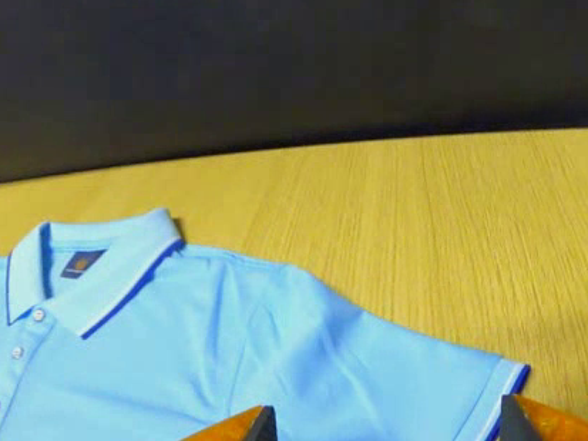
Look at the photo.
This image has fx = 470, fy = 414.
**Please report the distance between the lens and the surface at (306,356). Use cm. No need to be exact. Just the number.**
24

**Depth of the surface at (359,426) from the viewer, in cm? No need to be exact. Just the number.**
20

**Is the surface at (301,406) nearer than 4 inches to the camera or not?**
No

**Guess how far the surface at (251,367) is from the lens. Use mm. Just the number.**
237

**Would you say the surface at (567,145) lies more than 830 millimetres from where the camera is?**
No

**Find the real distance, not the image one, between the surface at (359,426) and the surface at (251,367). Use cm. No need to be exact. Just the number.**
7

